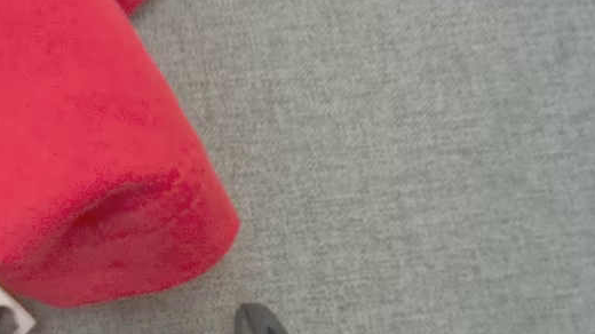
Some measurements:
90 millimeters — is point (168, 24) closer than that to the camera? No
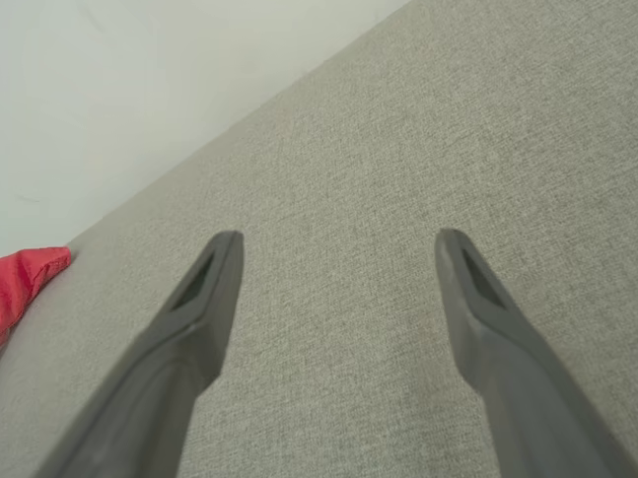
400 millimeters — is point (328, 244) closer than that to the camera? Yes
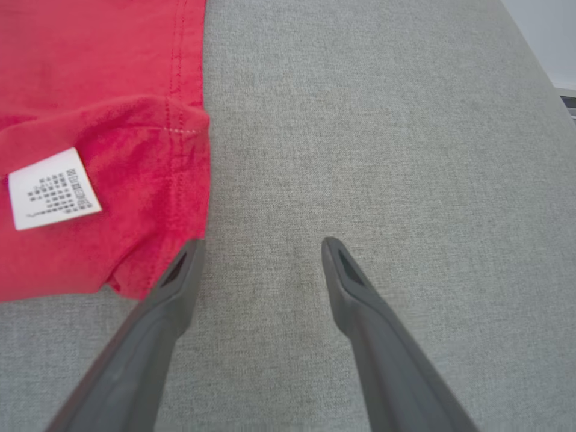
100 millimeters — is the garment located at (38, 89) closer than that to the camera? No
